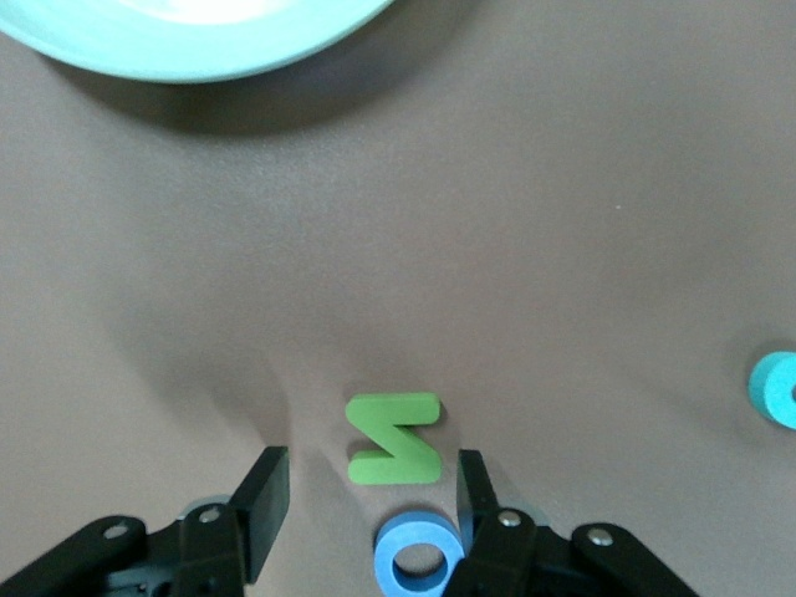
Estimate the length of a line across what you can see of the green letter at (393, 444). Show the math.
Real span: about 3.1 cm
Edges: (392, 394), (394, 484)
Span in the image = sqrt((394 - 392)^2 + (484 - 394)^2) = 90 px
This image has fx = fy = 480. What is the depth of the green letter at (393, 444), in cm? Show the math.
Depth = focal length * real span / span in the image = 480 * 3.1 / 90 = 16.5 cm
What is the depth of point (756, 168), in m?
0.160
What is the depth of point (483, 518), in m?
0.117
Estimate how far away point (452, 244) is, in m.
0.165
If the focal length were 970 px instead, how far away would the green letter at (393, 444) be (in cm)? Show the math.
Depth = focal length * real span / span in the image = 970 * 3.1 / 90 = 33.4 cm
